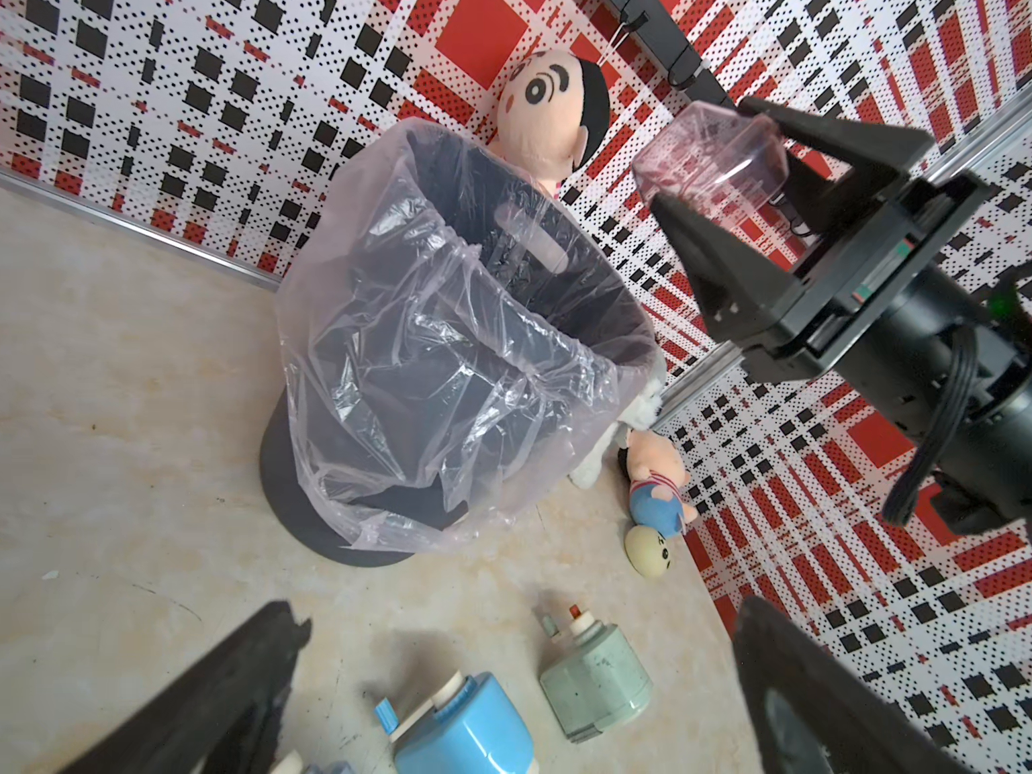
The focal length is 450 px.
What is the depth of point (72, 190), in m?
0.469
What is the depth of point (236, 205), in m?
0.525
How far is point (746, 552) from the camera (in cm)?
79.0
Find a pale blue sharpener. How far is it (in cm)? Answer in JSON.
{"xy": [462, 733], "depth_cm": 29.1}
